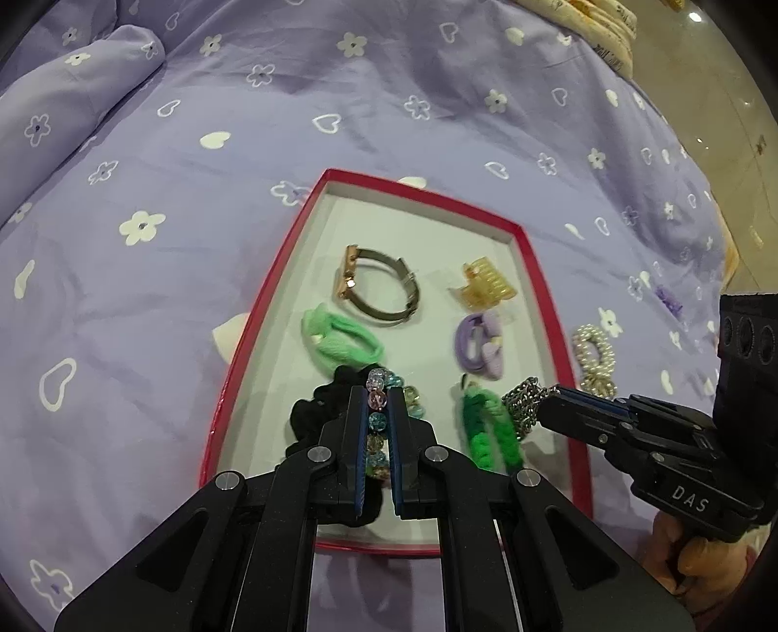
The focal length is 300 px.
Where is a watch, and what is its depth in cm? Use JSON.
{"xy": [344, 288], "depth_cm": 19.9}
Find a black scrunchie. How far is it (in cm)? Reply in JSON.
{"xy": [328, 404], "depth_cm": 14.2}
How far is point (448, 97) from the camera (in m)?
0.35
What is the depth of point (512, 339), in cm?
22.5
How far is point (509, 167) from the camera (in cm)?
37.8
